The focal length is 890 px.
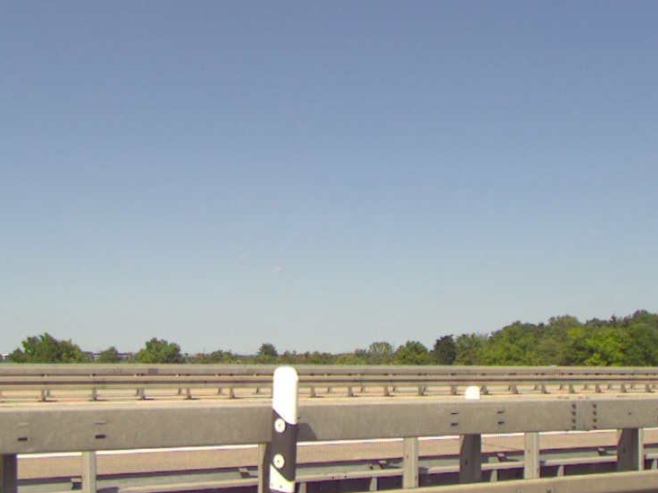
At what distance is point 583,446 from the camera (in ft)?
28.9

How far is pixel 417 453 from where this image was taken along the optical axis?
764 centimetres

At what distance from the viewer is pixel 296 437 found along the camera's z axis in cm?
420

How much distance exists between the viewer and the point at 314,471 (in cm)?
658

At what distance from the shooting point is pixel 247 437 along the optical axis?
4.09 meters

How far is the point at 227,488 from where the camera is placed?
251 inches

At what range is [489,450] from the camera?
810 cm

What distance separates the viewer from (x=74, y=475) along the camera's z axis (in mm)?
5396

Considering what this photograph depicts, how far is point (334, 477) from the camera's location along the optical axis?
6.88m
